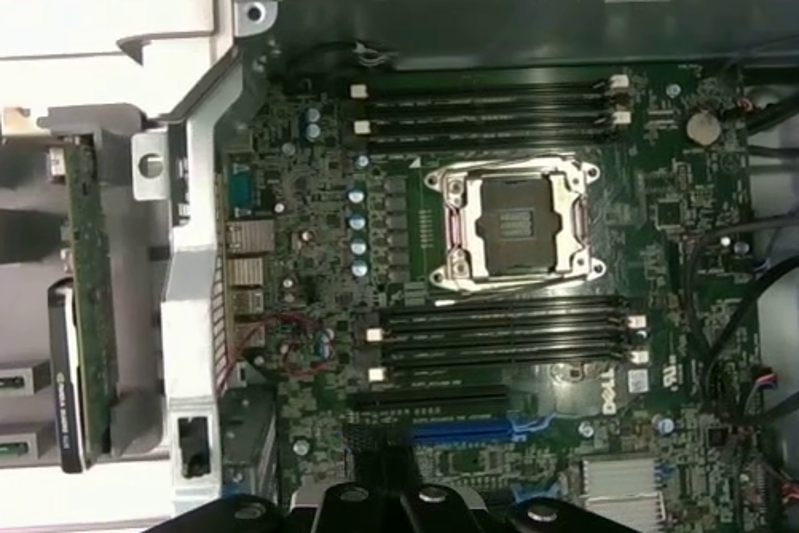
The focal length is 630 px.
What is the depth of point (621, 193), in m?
0.366
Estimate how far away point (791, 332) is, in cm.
38.1
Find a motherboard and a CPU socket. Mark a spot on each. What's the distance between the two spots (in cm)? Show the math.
Motherboard: at (456, 244), depth: about 35.8 cm
CPU socket: at (517, 233), depth: about 36.1 cm
Gap across the image: about 3.6 cm
Depth gap = 36.1 - 35.8 = 0.3 cm
Straight-line distance = sqrt(gap across the image^2 + depth gap^2) = sqrt(3.6^2 + 0.3^2) = 3.6 cm
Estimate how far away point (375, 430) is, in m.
0.360
